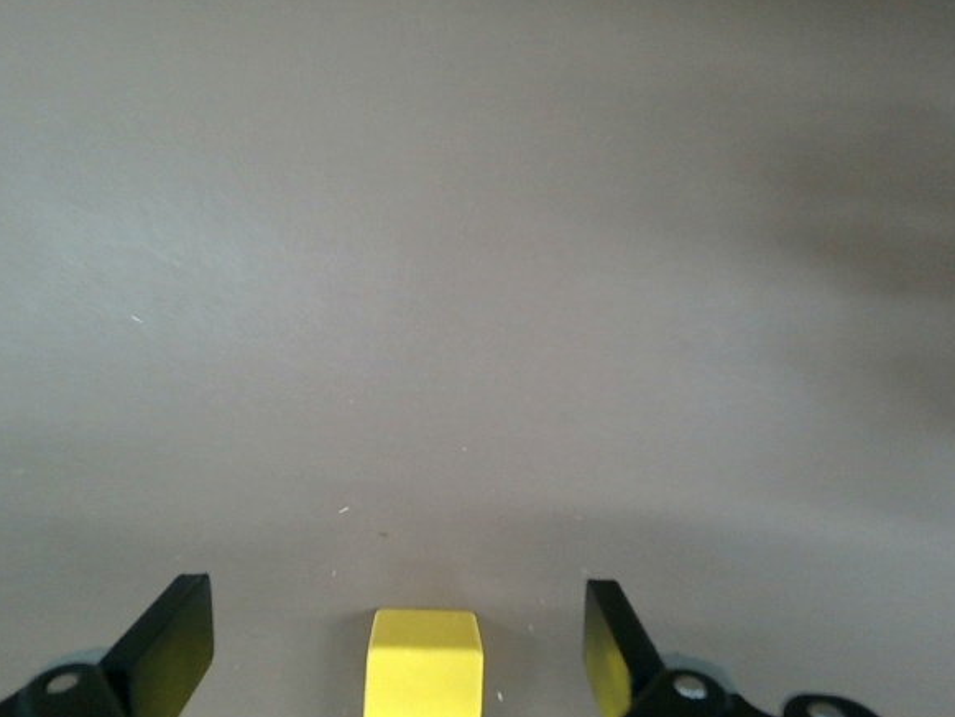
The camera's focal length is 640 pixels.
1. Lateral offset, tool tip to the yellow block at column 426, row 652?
Right 0.003 m.
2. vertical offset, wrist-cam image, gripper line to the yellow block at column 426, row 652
Down 0.075 m.
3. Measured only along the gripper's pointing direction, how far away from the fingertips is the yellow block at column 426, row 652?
0.097 m.
